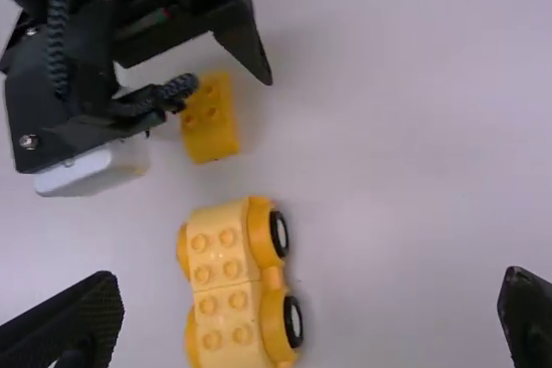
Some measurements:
<question>The studs sideways from the fingers: how far?</question>
<answer>4.7 cm to the left</answer>
<question>Please report the distance between the lens and the studs.</question>
<answer>approximately 19.3 cm</answer>
<question>Does the hand have to go higher or lower in its camera image to point at the studs?</question>
<answer>down</answer>
